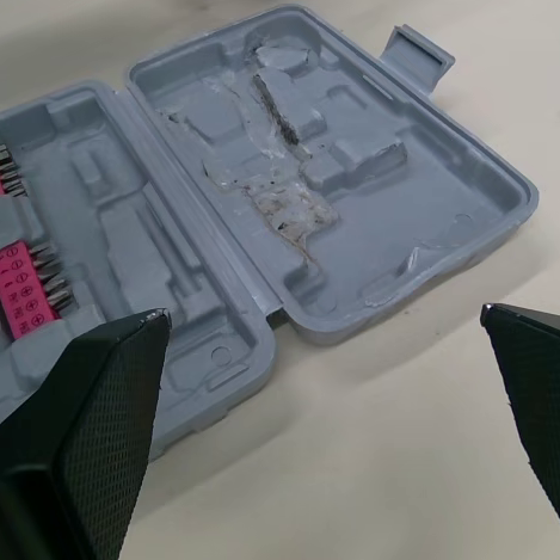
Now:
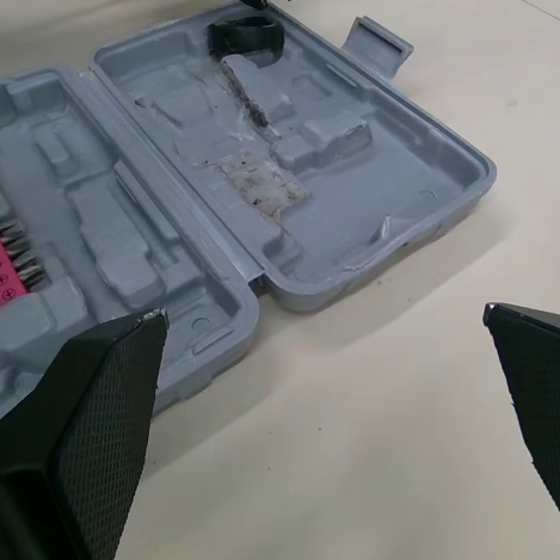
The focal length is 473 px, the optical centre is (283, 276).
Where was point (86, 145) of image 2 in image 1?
[118, 164]
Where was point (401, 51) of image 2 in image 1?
[441, 63]
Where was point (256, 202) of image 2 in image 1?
[281, 226]
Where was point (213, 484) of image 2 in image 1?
[222, 521]
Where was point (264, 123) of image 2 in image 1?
[295, 141]
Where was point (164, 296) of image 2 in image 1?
[184, 325]
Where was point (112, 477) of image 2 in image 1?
on the gripper
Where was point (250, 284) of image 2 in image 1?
[267, 319]
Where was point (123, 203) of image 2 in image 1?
[150, 227]
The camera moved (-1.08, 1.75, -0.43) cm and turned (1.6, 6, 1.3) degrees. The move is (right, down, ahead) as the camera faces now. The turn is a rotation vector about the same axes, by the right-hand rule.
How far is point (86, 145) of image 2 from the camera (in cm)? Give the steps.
In image 1: (118, 164)
Lens distortion: small
Corrected for the turn = (118, 164) rotated by (-1.6, -6, -1.3) degrees = (59, 178)
Shift in y = 178 - 145 = 33 px
Pixels from centre = 178 - 276 = -98 px
Depth = (focal length * move down - pixels from centre * move ahead) / shift = (473 * 1.75 - (-98) * (-0.43)) / 33 = (827.75 - 42.14) / 33 = 785.61 / 33 = 23.8 cm
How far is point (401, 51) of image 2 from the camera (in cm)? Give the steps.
In image 1: (441, 63)
Lens distortion: small
Corrected for the turn = (441, 63) rotated by (-1.6, -6, -1.3) degrees = (382, 82)
Shift in y = 82 - 51 = 31 px
Pixels from centre = 82 - 276 = -194 px
Depth = (focal length * move down - pixels from centre * move ahead) / shift = (473 * 1.75 - (-194) * (-0.43)) / 31 = (827.75 - 83.42) / 31 = 744.33 / 31 = 24.0 cm
